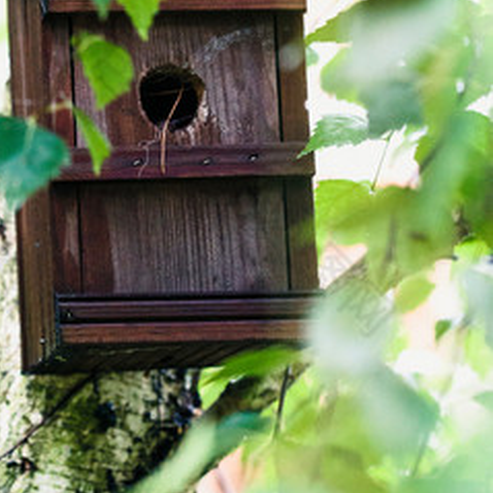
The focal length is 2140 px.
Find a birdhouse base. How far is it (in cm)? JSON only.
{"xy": [170, 331], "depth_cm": 117.4}
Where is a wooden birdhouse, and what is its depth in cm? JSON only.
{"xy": [170, 141], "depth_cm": 122.9}
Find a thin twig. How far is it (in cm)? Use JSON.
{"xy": [15, 444], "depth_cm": 136.8}
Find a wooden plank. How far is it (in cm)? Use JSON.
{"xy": [40, 203], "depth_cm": 127.5}
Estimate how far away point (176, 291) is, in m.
1.20
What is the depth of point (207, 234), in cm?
122.6
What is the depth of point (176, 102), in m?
1.25
